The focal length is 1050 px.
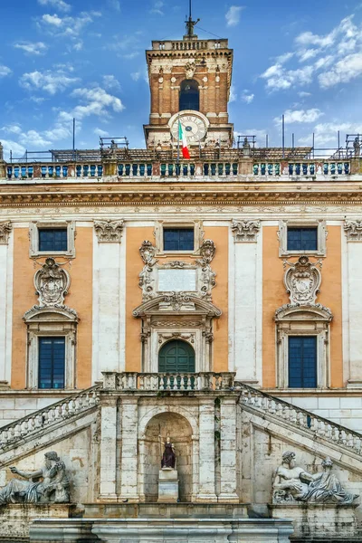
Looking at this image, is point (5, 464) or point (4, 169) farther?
point (4, 169)

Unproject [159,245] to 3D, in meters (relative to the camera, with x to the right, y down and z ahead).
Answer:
(-0.83, -1.01, 40.78)

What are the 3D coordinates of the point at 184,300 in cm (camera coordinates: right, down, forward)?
(12, 112, 4003)

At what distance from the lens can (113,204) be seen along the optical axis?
41.2 metres

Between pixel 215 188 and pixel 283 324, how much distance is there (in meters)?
5.94

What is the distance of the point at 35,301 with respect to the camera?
40531 millimetres

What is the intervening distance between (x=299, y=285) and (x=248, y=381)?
4181mm

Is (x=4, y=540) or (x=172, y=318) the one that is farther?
(x=172, y=318)

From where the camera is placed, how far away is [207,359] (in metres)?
39.8

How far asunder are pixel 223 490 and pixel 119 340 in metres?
8.84

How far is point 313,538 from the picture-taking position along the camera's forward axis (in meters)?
33.0

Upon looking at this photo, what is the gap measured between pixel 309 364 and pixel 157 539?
11.1 meters

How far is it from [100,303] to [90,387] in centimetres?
470

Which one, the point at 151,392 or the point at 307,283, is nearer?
the point at 151,392

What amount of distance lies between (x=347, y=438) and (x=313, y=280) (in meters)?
7.55

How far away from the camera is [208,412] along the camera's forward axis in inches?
1334

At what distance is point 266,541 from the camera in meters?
31.4

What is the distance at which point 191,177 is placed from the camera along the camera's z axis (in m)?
41.3

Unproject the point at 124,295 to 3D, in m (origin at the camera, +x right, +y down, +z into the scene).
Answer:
(-2.18, 0.93, 40.41)

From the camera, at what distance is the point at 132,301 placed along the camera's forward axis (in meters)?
40.4

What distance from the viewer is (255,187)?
4084 cm
